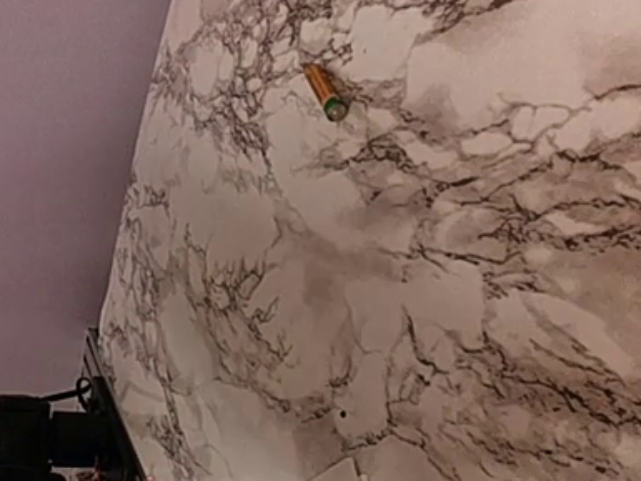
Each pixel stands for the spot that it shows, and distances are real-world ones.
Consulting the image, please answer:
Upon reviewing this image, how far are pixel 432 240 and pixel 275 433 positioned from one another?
0.468ft

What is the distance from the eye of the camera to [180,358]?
42.5cm

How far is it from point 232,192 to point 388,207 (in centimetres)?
17.1

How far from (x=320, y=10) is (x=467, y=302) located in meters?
0.20

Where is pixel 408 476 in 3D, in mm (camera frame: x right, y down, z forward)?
(35, 89, 205)

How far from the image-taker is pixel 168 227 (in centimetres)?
49.5

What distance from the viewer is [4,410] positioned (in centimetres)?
48.1

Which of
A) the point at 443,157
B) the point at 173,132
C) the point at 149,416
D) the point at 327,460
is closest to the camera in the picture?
the point at 443,157

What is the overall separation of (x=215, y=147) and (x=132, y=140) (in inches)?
13.16

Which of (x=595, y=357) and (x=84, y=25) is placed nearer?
(x=595, y=357)

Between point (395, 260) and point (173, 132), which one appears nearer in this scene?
point (395, 260)

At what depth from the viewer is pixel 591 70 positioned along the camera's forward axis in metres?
0.17

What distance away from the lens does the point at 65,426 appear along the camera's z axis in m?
0.53

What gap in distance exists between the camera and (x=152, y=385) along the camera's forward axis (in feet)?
1.56

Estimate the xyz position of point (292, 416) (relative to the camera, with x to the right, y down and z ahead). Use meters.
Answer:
(-0.014, 0.089, 0.281)

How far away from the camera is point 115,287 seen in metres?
0.64

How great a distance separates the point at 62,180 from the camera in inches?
26.75

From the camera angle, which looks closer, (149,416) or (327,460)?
(327,460)

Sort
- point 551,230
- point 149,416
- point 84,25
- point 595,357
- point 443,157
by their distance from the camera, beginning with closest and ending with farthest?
point 595,357 < point 551,230 < point 443,157 < point 149,416 < point 84,25

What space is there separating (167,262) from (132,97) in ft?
1.04

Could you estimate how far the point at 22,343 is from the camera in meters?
0.70

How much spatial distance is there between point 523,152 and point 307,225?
13.7cm

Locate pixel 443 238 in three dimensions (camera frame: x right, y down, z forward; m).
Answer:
(0.046, -0.001, 0.213)
